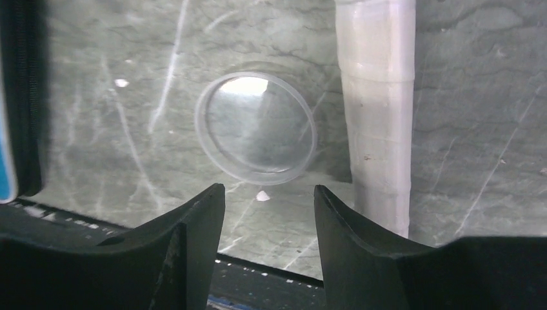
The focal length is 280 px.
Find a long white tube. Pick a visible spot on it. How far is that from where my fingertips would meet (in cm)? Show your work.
Where the fingertips would meet: at (267, 189), depth ≈ 14.9 cm
Long white tube: at (375, 22), depth ≈ 8.6 cm
Forward = object depth - fingertip depth = 8.6 - 14.9 = -6.3 cm
Right of the fingertips ≈ 3.6 cm
Down from the fingertips ≈ -5.9 cm
Distance = sqrt(forward^2 + right^2 + down^2) = sqrt((-6.3)^2 + 3.6^2 + (-5.9)^2) = 9.4 cm
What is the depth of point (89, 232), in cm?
25.6
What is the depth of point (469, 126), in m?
0.127
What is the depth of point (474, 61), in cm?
11.2
